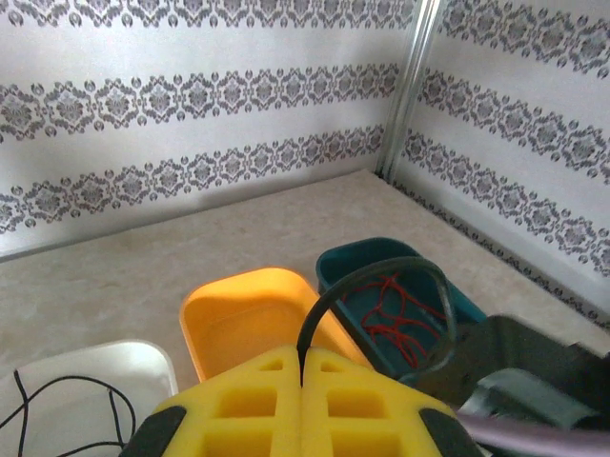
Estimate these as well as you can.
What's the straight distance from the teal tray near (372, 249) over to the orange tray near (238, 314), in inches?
They're about 9 in apart.

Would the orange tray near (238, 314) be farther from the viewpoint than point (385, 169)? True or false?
False.

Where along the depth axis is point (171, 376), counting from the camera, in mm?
Point (171, 376) sits about 359 mm away.

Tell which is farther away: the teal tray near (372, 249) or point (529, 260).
Point (529, 260) is further.

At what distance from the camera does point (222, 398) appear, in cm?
Point (222, 398) sits about 7 cm away.

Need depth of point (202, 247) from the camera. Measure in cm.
61 cm from the camera.

